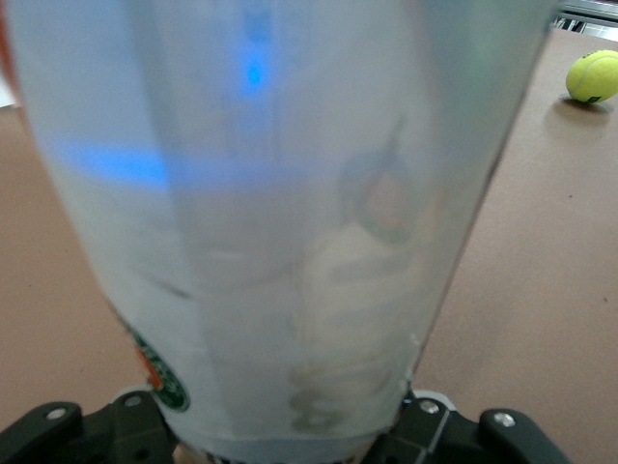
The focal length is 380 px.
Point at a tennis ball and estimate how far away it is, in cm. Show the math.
Location: (593, 74)
Edges: (591, 52), (591, 102)
Span in the image = 102 − 52 = 50 px
Real span ≈ 6.6 cm
Depth = focal length × real span / span in the image = 380 × 6.6 / 50 = 50.2 cm
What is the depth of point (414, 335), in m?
0.188
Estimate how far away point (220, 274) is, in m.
0.067
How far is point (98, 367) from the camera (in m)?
0.188
